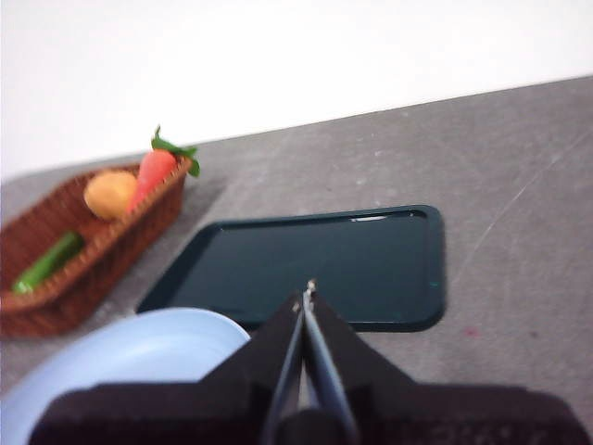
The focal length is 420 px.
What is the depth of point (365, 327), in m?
0.302
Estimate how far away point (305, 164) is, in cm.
59.1
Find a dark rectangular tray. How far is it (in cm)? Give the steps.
Location: (324, 264)
Edges: (162, 275), (445, 267)
Size in pixels = sqrt((445 - 162)^2 + (275 - 267)^2) = 283 px
Physical size ≈ 27.1 cm
Depth = focal length * physical size / size in pixels = 420 * 27.1 / 283 = 40.2 cm
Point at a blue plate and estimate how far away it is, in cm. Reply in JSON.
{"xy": [84, 366], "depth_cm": 32.6}
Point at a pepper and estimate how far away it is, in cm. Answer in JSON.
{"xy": [49, 264], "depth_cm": 42.9}
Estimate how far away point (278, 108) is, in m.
0.743
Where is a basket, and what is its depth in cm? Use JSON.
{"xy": [103, 255], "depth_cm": 39.2}
